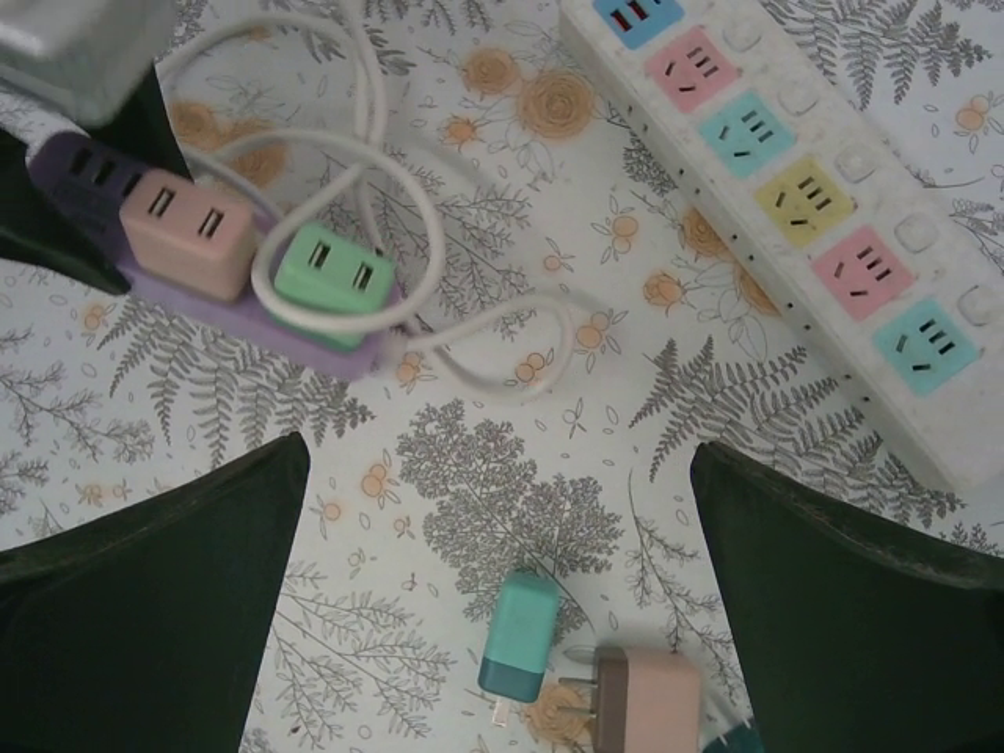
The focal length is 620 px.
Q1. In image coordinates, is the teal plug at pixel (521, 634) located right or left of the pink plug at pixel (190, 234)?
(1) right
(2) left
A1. 1

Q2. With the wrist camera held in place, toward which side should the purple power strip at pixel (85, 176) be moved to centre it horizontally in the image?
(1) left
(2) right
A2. 2

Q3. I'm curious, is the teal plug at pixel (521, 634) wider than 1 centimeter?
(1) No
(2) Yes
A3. 2

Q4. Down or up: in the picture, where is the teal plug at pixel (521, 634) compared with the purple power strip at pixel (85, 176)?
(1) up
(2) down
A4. 2

